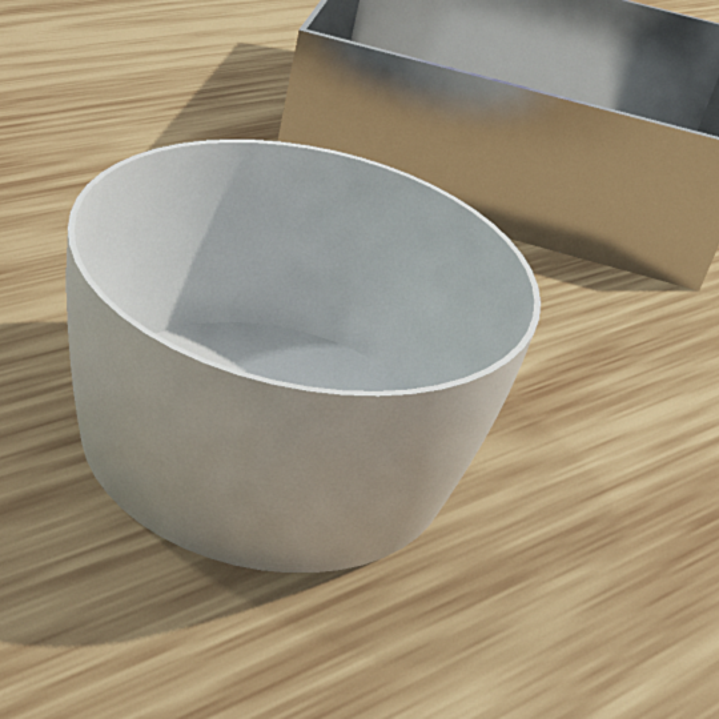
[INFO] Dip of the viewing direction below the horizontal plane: 34°
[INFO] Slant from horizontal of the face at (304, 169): 88°
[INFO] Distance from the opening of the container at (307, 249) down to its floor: 0.047 m
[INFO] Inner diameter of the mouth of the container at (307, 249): 0.096 m
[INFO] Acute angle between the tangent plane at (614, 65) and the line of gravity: 0°
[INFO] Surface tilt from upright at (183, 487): 9°
